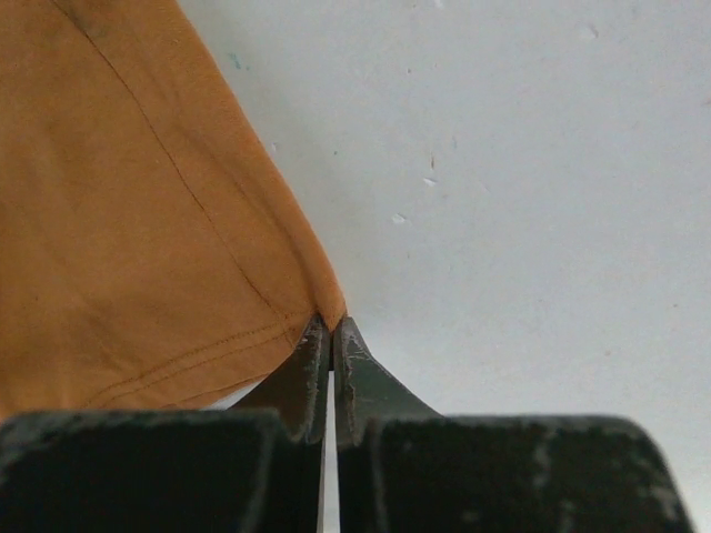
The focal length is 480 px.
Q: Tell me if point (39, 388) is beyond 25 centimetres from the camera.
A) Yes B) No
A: B
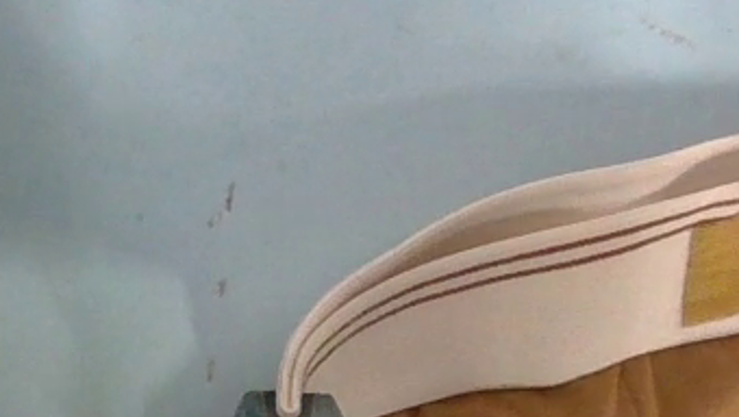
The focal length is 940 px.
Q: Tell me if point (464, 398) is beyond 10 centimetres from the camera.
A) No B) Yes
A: B
